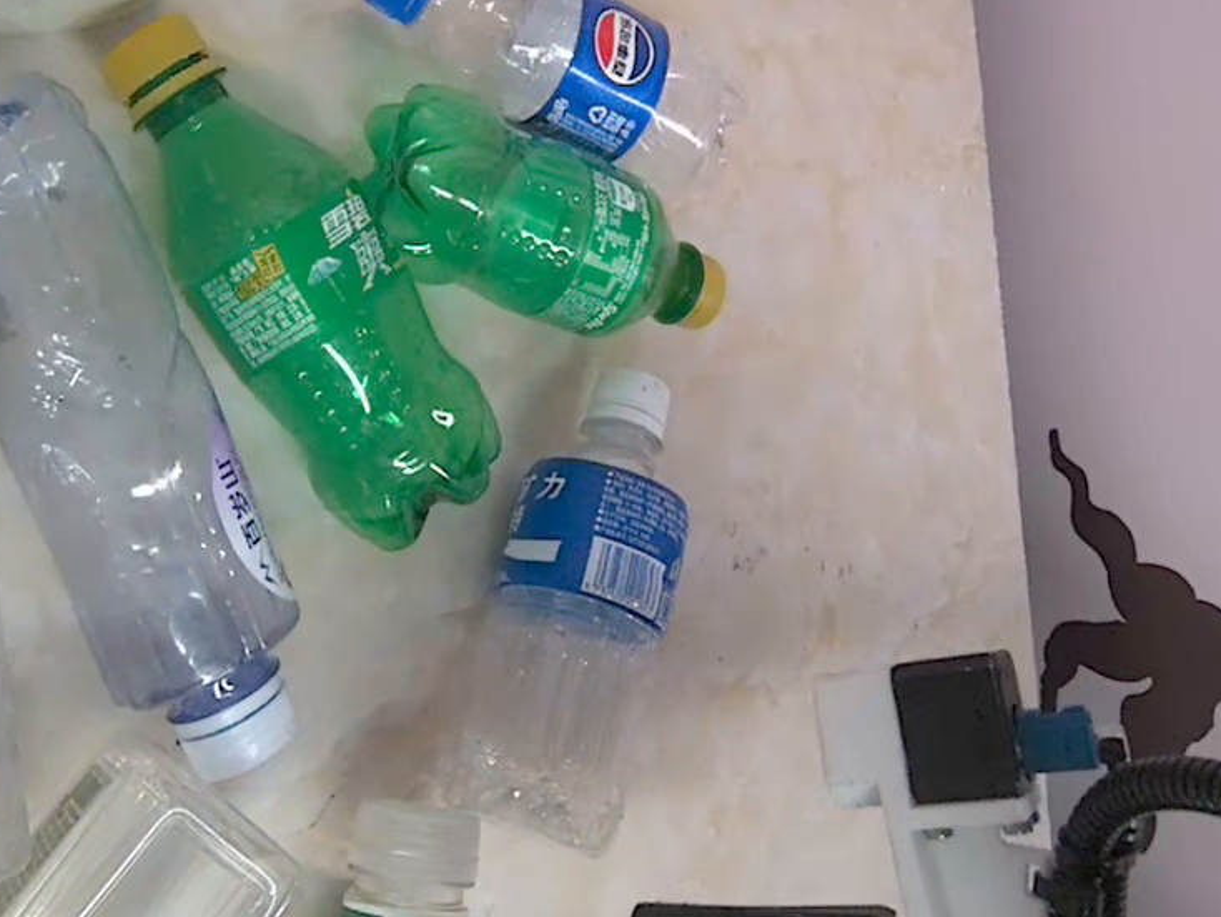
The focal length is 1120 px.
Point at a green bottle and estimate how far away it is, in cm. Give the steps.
Pixel: (285, 267)
Endpoints: (210, 330), (373, 220)
Apparent size = √((373 - 210)² + (330 - 220)²) = 197 px
Actual size ≈ 5.6 cm
Depth = focal length · actual size / apparent size = 1120 · 5.6 / 197 = 31.8 cm
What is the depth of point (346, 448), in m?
0.34
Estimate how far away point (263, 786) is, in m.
0.35
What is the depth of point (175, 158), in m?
0.33
